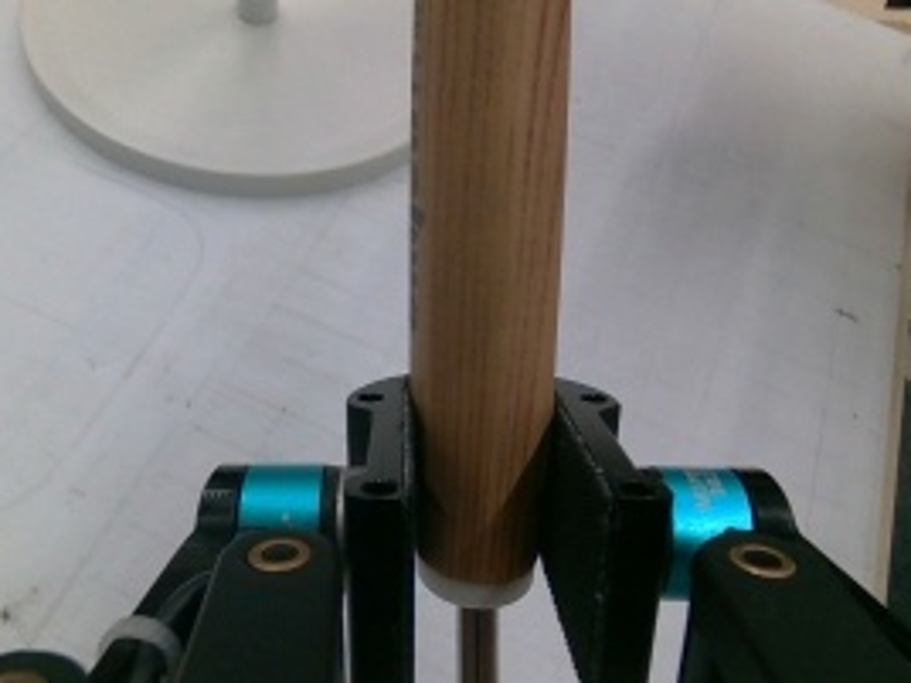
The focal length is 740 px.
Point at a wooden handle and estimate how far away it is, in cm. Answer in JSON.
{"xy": [491, 42], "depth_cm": 8.3}
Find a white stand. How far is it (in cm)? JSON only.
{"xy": [243, 96], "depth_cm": 31.9}
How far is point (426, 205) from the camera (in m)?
0.09
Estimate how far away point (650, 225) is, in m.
0.33
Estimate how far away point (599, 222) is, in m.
0.33
